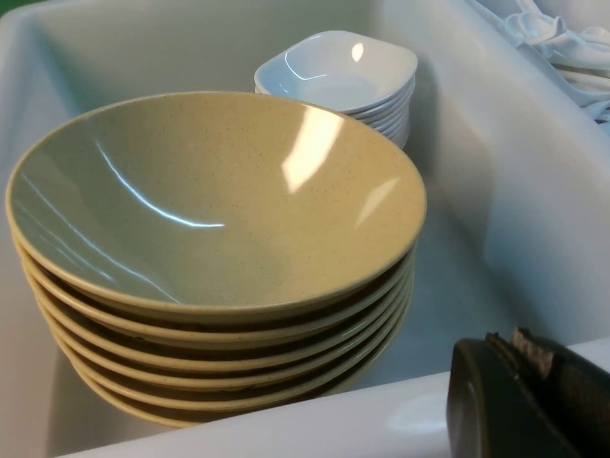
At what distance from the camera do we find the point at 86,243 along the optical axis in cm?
33.7

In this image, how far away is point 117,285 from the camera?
13.06 inches

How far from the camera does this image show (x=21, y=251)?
26.3cm

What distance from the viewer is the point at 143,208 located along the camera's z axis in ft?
1.239

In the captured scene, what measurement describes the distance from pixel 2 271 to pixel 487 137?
0.345m

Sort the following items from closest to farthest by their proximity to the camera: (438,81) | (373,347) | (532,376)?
(532,376), (373,347), (438,81)

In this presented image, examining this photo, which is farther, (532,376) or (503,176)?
(503,176)

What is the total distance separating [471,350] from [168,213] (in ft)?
0.999

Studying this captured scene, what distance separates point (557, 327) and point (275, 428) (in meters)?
0.233

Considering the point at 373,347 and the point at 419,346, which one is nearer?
the point at 373,347

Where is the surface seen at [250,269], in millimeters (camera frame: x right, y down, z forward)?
(-36, 27, 376)

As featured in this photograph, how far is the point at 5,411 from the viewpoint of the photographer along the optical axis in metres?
0.325

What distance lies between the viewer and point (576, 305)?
35.0cm

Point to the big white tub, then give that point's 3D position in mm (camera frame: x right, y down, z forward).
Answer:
(541, 191), at (149, -23, 370)

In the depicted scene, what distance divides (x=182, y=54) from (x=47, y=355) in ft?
1.109

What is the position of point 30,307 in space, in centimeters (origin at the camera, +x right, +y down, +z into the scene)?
(-18.4, 5.3, 37.9)

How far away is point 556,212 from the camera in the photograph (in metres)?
0.357

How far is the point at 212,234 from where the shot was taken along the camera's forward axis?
0.392 metres
